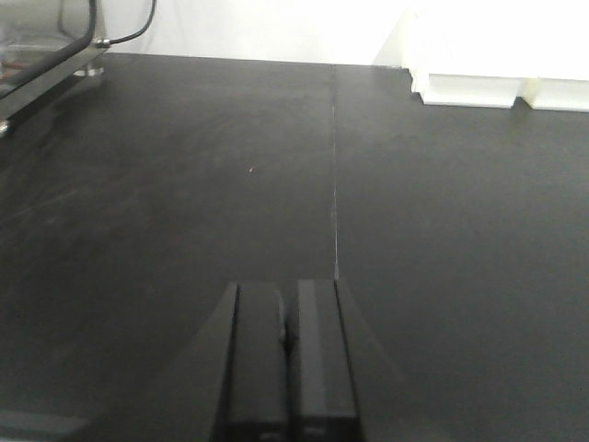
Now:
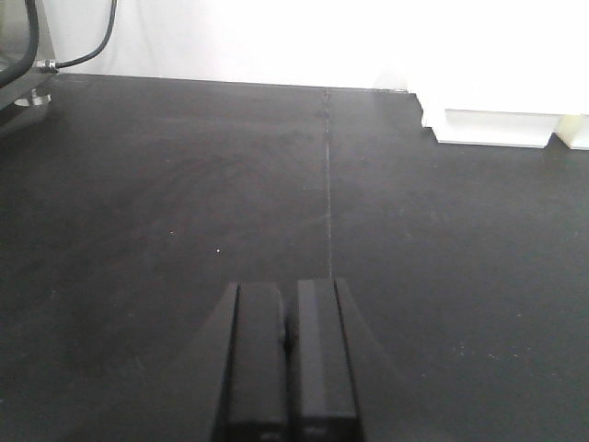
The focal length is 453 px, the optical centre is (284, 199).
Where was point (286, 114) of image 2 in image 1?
[298, 83]
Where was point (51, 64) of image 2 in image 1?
[105, 41]
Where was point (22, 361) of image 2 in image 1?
[121, 225]
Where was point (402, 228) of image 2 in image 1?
[390, 158]
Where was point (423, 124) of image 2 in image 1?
[413, 90]
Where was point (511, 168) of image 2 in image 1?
[481, 121]
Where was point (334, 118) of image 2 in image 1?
[339, 86]
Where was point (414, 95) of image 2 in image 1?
[407, 69]
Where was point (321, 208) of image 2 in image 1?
[327, 145]
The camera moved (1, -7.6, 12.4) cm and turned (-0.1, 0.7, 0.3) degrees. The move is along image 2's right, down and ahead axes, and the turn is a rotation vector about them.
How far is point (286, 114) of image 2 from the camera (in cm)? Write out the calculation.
Same point in image 1: (298, 83)
Lens distortion: small
Corrected for the turn = (298, 83) rotated by (0.1, -0.7, -0.3) degrees = (292, 82)
Parallax in y = 82 - 114 = -32 px
Pixels from centre = 82 - 199 = -117 px
Depth = (focal length * move down - pixels from centre * move ahead) / parallax = (453 * (-7.6) - (-117) * 12.4) / (-32) = (-3442.8 - (-1450.8)) / (-32) = -1992 / (-32) = 62.2 cm
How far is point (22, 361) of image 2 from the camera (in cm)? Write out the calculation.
Same point in image 1: (121, 225)
Lens distortion: small
Corrected for the turn = (121, 225) rotated by (0.1, -0.7, -0.3) degrees = (115, 225)
Parallax in y = 225 - 361 = -136 px
Pixels from centre = 225 - 199 = 26 px
Depth = (focal length * move down - pixels from centre * move ahead) / parallax = (453 * (-7.6) - 26 * 12.4) / (-136) = (-3442.8 - 322.4) / (-136) = -3765.2 / (-136) = 27.7 cm
